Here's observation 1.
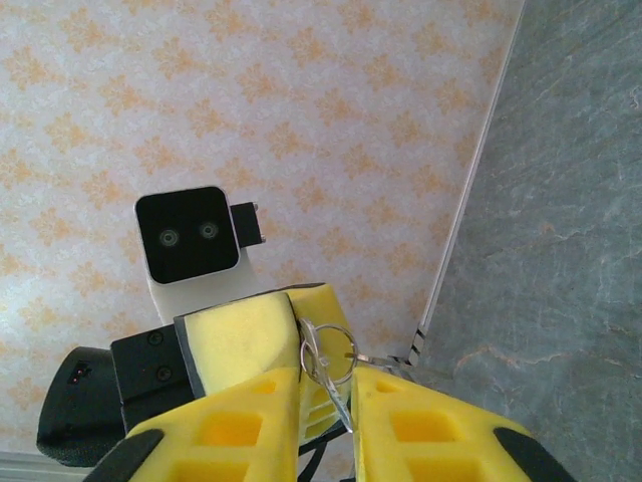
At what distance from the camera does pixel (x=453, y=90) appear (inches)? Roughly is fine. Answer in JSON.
{"answer_in": 25}
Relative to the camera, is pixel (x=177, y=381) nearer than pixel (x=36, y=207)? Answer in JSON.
{"answer": true}
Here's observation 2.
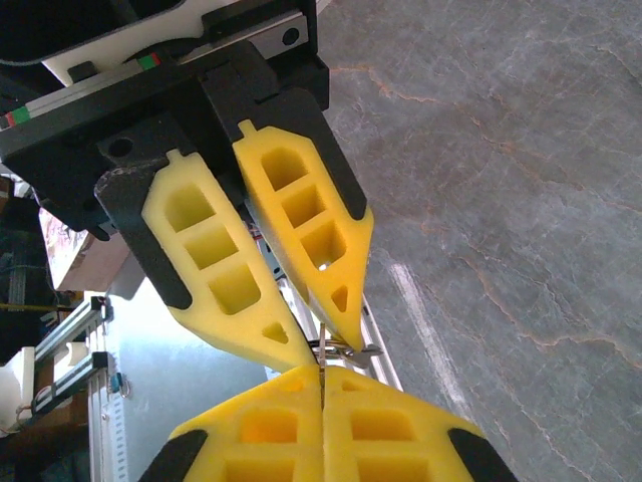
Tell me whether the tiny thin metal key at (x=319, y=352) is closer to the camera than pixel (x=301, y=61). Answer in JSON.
{"answer": true}
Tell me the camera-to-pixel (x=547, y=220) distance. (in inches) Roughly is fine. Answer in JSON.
{"answer_in": 12}
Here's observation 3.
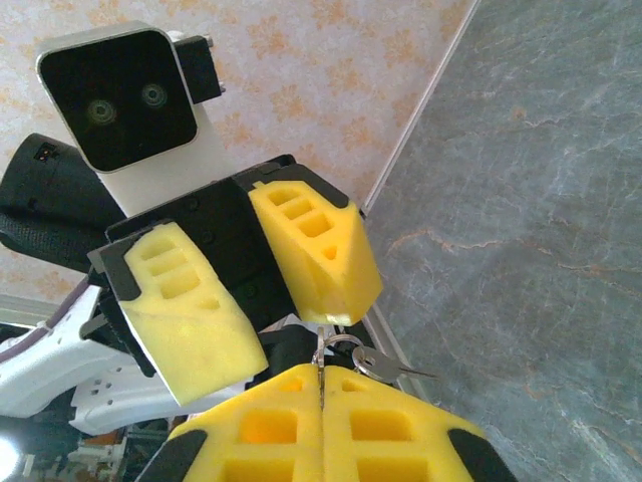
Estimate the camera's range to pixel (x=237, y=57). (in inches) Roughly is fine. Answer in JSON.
{"answer_in": 22}
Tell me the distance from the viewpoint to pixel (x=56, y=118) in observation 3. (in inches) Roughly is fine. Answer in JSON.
{"answer_in": 21}
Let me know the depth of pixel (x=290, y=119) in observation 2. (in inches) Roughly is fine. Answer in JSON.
{"answer_in": 4}
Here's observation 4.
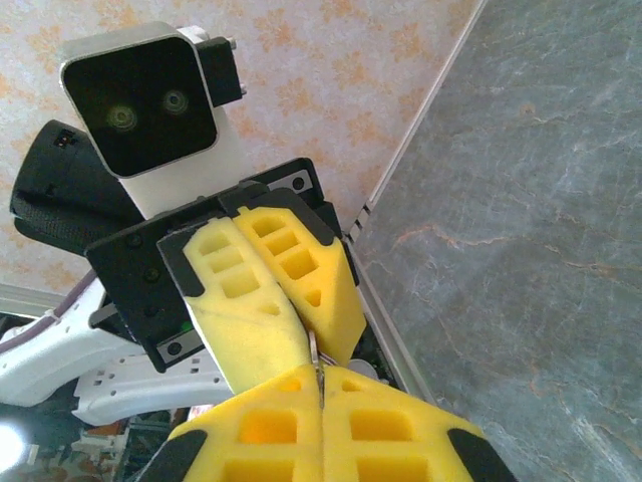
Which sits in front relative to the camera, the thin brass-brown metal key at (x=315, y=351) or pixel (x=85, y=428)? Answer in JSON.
{"answer": "thin brass-brown metal key at (x=315, y=351)"}
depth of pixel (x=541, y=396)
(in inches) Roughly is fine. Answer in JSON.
{"answer_in": 11}
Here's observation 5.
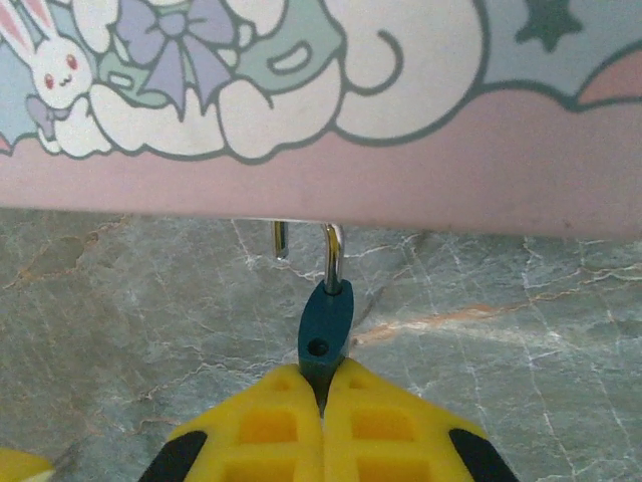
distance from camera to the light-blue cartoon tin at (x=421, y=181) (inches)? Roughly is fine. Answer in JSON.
{"answer_in": 2}
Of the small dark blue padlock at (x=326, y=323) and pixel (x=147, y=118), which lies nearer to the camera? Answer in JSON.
{"answer": "pixel (x=147, y=118)"}
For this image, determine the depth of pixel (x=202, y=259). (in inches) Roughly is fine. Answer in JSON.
{"answer_in": 6}
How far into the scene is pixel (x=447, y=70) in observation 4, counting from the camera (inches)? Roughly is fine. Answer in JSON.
{"answer_in": 21}
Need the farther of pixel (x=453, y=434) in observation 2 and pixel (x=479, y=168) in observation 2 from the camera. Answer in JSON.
{"answer": "pixel (x=479, y=168) in observation 2"}
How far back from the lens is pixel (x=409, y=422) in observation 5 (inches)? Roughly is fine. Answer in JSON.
{"answer_in": 3}
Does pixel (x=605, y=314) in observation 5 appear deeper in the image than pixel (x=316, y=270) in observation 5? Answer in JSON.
{"answer": false}
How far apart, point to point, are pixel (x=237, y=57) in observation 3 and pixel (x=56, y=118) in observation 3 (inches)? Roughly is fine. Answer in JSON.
{"answer_in": 10}
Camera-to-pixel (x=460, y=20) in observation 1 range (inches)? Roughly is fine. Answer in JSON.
{"answer_in": 25}
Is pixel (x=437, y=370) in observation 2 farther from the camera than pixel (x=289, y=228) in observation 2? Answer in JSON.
{"answer": true}
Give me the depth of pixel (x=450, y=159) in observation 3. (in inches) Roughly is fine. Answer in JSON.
{"answer_in": 18}
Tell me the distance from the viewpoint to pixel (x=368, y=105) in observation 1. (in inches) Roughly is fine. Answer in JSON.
{"answer_in": 25}
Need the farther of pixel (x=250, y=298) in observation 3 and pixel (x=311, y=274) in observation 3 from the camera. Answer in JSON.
{"answer": "pixel (x=250, y=298) in observation 3"}
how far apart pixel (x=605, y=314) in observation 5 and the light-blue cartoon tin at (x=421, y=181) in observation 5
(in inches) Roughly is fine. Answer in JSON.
{"answer_in": 4}
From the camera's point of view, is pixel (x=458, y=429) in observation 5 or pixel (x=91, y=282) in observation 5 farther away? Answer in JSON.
{"answer": "pixel (x=91, y=282) in observation 5"}
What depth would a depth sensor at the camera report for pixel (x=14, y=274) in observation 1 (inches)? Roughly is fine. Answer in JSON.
{"answer_in": 23}
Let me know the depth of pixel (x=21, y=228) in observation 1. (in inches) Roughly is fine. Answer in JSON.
{"answer_in": 23}
